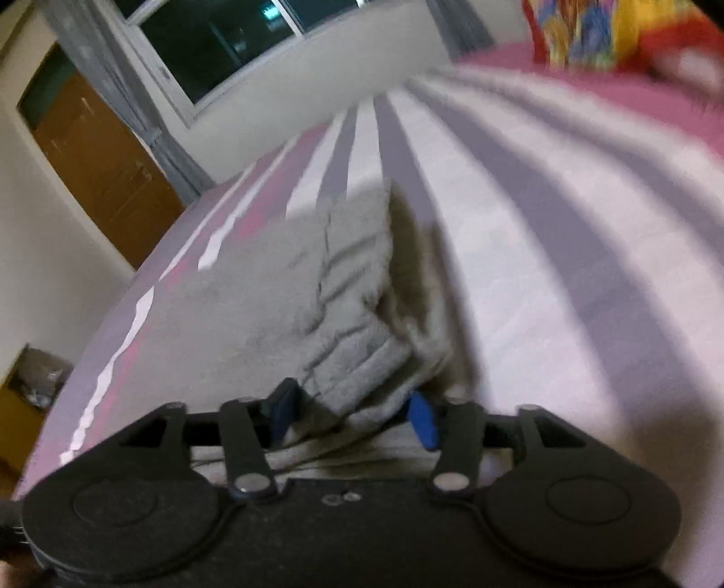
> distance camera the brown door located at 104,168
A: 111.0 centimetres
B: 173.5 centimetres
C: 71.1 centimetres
B
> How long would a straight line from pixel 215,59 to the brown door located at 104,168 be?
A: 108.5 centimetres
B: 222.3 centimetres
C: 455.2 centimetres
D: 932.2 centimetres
A
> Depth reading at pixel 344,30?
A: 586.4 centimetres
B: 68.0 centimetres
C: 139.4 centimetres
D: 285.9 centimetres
C
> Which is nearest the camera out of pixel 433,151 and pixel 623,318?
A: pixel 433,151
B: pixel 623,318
B
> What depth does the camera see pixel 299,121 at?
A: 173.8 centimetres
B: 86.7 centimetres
A
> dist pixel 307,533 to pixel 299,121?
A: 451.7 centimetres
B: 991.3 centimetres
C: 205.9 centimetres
C
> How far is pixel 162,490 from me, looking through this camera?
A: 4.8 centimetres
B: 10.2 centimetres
A
